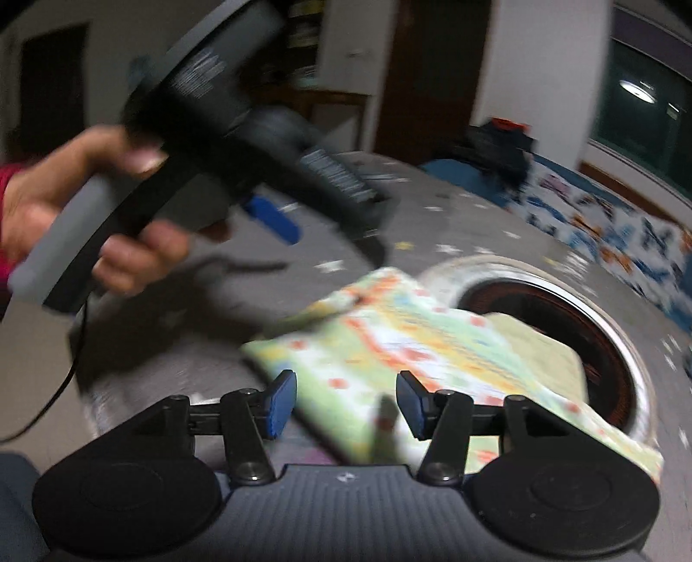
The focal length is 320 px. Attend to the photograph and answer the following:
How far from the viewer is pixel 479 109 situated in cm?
178.9

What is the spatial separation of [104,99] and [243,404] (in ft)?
15.85

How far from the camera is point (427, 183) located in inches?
23.99

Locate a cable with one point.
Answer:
[65,381]

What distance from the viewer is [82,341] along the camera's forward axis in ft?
0.62

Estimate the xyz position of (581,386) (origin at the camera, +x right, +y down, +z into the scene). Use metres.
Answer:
(0.209, 0.077, 0.222)

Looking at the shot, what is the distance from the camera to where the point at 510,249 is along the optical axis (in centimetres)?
42.5

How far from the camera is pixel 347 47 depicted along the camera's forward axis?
88.37 inches

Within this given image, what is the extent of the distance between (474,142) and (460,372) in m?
1.52

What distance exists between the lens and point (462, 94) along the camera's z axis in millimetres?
1855

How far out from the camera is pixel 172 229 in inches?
5.28

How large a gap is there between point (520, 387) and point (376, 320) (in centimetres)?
11.6

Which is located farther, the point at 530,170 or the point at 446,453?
the point at 530,170

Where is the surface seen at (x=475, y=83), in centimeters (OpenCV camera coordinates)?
(91.3, -151.7, 175.1)

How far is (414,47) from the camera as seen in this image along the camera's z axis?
6.319 ft

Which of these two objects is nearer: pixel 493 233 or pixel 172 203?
pixel 172 203

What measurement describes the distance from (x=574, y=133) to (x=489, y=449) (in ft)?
7.07

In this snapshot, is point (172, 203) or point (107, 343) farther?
point (107, 343)
